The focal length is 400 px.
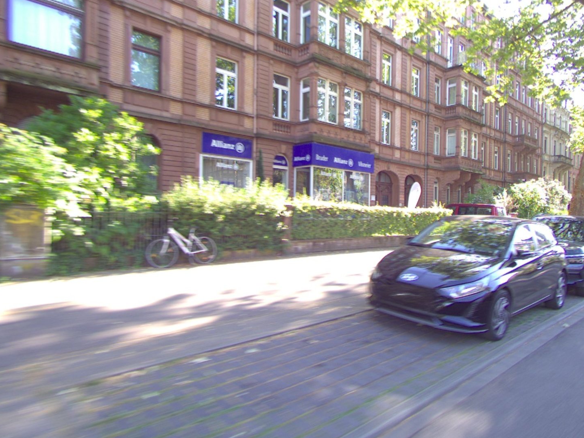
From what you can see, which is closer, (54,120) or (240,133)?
(54,120)

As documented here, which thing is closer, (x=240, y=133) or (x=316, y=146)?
(x=240, y=133)

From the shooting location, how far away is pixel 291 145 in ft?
65.7

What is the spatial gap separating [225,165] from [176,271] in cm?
969

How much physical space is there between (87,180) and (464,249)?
7.74 m

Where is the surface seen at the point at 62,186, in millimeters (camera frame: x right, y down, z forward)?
(-4255, -587, 7532)

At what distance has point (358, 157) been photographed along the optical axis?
70.1 feet

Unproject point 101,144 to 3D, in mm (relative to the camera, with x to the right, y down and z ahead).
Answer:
(-4574, -1736, 9767)

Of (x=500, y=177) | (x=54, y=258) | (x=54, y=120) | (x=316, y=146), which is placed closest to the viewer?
(x=54, y=258)

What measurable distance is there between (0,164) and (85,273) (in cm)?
246

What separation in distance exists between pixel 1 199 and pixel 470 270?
25.1ft

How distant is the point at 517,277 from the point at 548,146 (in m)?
53.1

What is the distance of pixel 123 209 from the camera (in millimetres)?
9709

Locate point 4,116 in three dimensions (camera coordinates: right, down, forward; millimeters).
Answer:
(-8661, -2967, 12260)

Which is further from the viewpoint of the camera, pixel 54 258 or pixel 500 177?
pixel 500 177

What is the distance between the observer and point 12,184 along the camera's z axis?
6921 mm

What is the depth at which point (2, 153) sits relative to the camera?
24.2ft

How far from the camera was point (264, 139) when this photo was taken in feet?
62.0

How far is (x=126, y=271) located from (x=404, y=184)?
22.1 metres

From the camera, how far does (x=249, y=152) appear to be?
18586 millimetres

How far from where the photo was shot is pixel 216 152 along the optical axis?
1744 centimetres

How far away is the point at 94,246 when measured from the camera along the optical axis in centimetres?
883

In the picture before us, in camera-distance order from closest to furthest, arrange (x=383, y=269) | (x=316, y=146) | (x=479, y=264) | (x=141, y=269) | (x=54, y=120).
(x=479, y=264) < (x=383, y=269) < (x=141, y=269) < (x=54, y=120) < (x=316, y=146)
